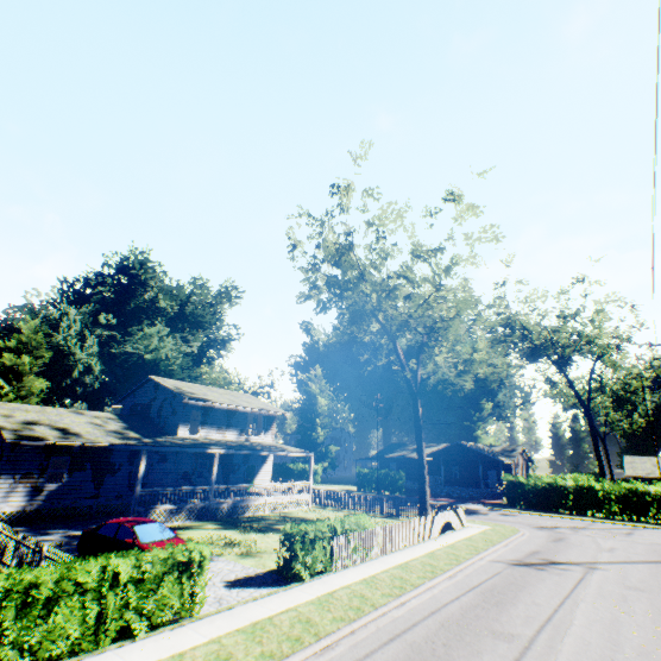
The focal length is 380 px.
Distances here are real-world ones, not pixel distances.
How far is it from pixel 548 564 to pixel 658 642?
789cm

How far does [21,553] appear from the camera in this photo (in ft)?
43.2

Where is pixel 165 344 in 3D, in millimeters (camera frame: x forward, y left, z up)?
(40760, 17510, -1530)

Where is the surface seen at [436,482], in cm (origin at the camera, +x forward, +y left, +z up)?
(5423, -1529, -2182)

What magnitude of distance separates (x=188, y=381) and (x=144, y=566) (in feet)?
132

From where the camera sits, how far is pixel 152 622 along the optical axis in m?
9.83

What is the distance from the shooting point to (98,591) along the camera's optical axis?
8.61m

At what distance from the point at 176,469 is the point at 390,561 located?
1875 centimetres

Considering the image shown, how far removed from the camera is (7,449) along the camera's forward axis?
70.3ft

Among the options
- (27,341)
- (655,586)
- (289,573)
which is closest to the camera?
(289,573)

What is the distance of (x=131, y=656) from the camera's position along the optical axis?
322 inches

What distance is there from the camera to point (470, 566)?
1651 centimetres

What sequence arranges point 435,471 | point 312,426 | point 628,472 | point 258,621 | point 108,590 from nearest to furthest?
point 108,590, point 258,621, point 628,472, point 435,471, point 312,426

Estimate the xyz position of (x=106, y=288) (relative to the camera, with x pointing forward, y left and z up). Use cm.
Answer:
(5222, 3046, 565)

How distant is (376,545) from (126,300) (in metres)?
43.3

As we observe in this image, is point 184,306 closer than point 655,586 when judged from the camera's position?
No

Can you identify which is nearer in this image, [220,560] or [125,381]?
[220,560]

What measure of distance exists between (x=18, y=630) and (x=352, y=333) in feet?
236

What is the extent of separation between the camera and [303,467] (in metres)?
55.6

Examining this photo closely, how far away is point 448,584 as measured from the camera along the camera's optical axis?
553 inches

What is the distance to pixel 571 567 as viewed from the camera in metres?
16.9

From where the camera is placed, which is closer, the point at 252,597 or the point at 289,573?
the point at 252,597

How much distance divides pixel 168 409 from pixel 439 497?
107 feet
